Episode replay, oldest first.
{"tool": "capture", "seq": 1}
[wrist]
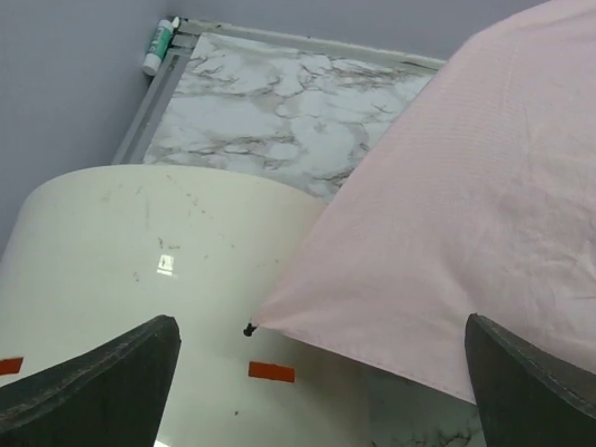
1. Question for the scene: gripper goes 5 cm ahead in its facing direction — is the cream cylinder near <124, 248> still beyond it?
yes
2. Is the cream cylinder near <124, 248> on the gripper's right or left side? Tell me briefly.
The cream cylinder near <124, 248>? left.
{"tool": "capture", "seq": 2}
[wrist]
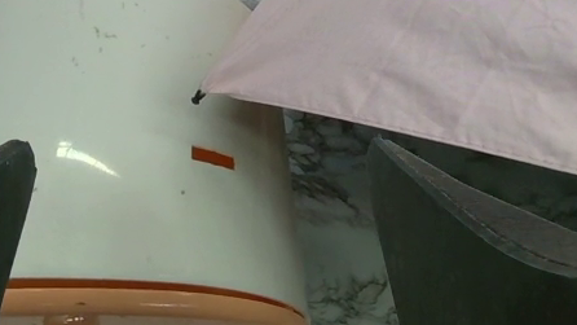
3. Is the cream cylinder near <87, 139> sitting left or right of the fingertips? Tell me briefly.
The answer is left.
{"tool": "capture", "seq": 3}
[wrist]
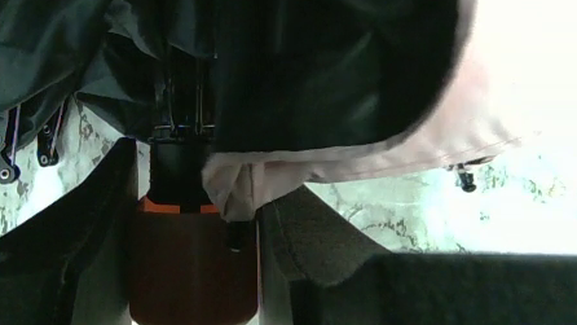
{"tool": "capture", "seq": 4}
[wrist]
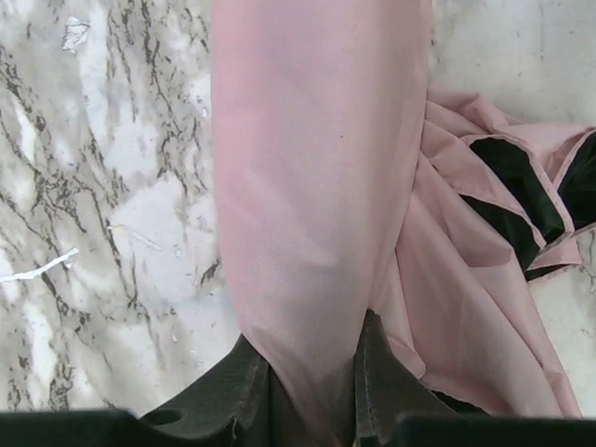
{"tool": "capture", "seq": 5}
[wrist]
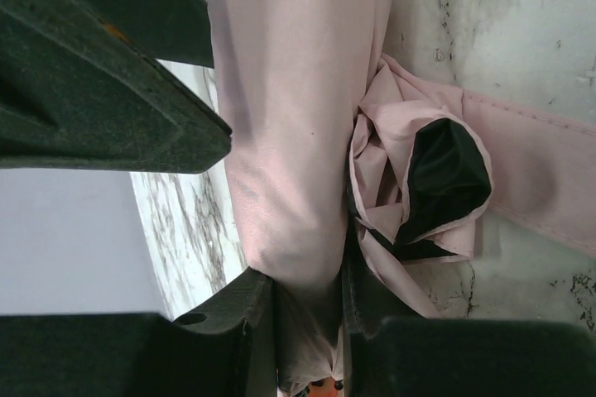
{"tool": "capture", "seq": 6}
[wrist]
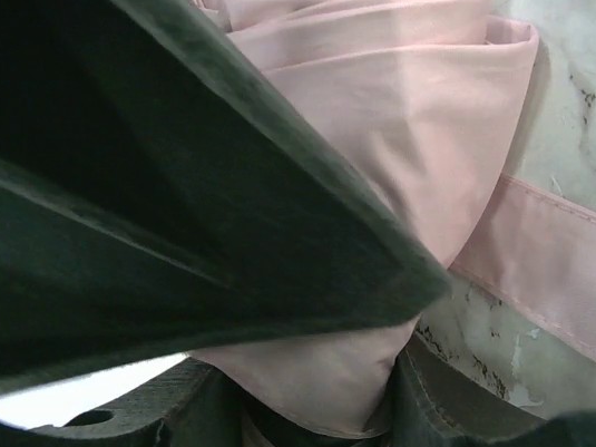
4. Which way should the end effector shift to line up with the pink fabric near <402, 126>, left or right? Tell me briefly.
Right, that's it.
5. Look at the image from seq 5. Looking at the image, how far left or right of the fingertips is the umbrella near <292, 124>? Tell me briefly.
Estimate: 0.3 cm to the left.
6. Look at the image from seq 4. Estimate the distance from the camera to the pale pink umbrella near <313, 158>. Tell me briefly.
Roughly 10.1 cm.
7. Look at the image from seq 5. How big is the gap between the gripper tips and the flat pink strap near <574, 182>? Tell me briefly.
Estimated at 9.4 cm.
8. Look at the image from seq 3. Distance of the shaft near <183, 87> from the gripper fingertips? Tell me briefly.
That's about 4.4 cm.
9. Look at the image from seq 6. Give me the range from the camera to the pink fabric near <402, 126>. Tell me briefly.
Depth: 9.0 cm.
